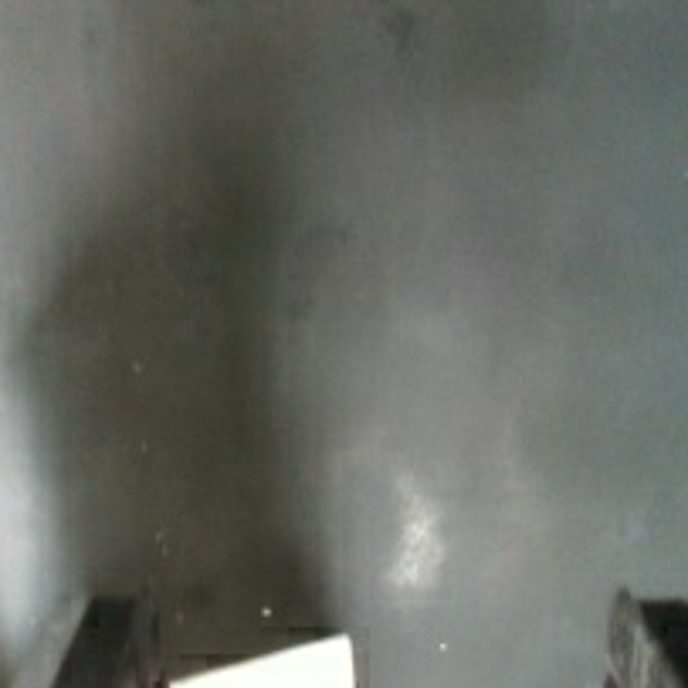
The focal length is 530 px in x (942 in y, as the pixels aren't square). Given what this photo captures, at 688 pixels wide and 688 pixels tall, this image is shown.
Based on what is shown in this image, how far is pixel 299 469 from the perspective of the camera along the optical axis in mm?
144

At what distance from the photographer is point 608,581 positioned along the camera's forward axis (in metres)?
0.163

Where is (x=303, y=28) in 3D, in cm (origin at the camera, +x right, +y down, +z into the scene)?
(-0.9, -3.9, 11.9)

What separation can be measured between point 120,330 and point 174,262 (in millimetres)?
17

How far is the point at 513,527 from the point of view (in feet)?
0.509

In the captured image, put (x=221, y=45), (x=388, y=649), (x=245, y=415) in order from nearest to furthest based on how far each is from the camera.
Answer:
(x=221, y=45)
(x=245, y=415)
(x=388, y=649)

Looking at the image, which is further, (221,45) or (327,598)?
(327,598)

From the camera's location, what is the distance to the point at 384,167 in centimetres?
12.8

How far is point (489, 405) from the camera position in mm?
145

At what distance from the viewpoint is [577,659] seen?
169mm

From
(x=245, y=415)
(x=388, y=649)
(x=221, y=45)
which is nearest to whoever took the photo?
(x=221, y=45)

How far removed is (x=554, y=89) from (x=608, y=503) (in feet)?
0.237

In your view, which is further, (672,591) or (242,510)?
(672,591)

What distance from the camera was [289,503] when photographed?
0.147m

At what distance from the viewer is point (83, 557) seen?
0.144 metres

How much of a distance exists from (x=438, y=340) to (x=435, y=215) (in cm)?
1.9

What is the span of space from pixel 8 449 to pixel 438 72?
11.8cm

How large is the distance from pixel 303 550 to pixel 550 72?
0.309 feet

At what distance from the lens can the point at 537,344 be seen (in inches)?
5.60

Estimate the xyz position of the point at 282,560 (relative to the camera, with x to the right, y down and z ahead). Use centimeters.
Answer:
(-1.7, 3.4, 15.0)

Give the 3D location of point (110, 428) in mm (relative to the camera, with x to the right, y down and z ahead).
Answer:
(-59, 12, 136)

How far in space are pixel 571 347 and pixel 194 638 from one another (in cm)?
11.4

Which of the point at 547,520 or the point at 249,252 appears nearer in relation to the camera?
the point at 249,252
